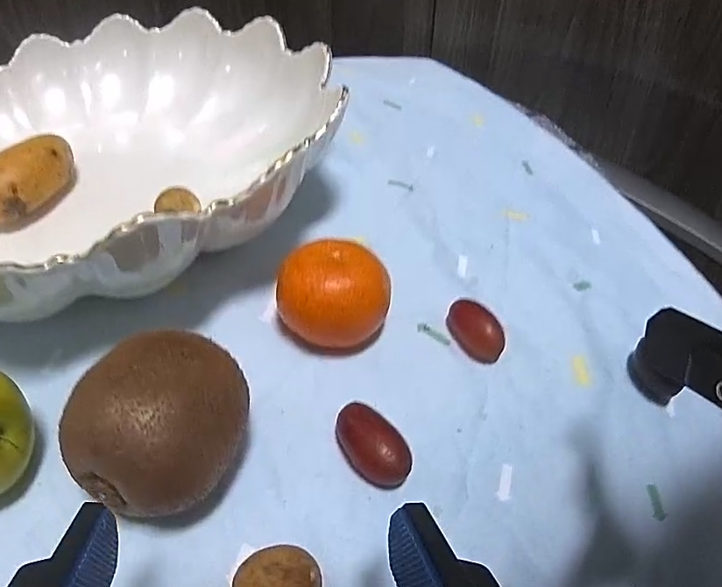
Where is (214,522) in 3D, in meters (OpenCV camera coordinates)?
(-0.046, 0.073, 0.157)

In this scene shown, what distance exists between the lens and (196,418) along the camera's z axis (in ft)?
0.468

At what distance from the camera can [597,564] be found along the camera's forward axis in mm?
157

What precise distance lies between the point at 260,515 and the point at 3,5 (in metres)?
0.579

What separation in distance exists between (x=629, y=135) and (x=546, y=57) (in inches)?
3.97

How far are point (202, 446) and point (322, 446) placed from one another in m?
0.052

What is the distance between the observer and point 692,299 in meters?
0.261

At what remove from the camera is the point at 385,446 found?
0.171m

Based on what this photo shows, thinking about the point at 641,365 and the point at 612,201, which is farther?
the point at 612,201

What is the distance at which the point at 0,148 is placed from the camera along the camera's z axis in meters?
0.294

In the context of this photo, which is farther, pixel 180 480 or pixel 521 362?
pixel 521 362

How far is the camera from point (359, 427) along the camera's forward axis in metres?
0.176

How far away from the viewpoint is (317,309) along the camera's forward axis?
199 millimetres

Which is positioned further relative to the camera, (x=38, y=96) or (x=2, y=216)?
(x=38, y=96)

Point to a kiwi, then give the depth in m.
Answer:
(154, 422), 0.135 m

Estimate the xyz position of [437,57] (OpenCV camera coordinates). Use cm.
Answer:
(8.4, -23.5, 50.0)

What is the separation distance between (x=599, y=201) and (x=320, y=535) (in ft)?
0.869

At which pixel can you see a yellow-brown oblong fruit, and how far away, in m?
(25, 179), 0.235 m

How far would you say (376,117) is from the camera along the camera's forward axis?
36.8 centimetres
